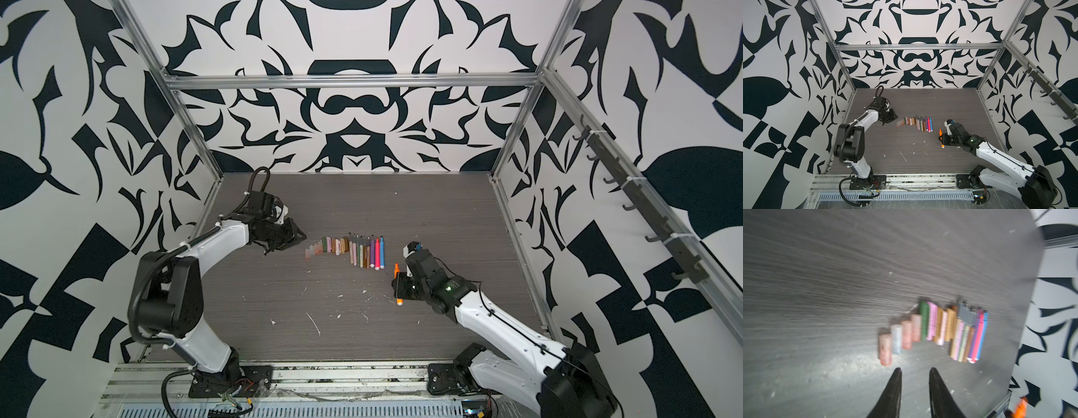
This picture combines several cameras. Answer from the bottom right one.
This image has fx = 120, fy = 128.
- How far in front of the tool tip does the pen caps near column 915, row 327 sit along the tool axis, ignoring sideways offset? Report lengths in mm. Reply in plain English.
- Along the gripper's pointing direction, the pen caps near column 915, row 327 lie ahead of the fingertips by 80 millimetres.
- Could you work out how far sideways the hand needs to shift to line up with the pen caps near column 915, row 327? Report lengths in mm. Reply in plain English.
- Laterally, the pen caps near column 915, row 327 lie away from the gripper tips by 4 millimetres to the right.
